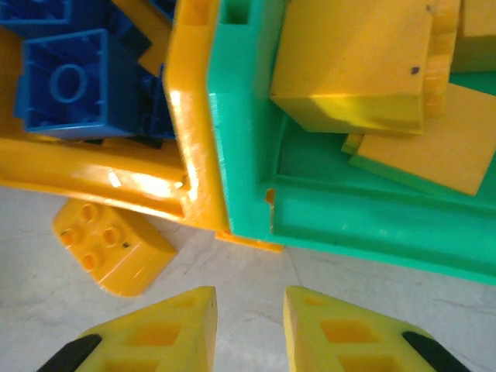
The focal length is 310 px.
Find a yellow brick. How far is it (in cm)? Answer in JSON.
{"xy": [362, 65], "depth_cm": 7.4}
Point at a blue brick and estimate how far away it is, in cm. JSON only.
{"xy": [80, 88], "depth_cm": 10.2}
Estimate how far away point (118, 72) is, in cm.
10.6
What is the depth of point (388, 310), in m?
0.132
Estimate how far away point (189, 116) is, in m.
0.075
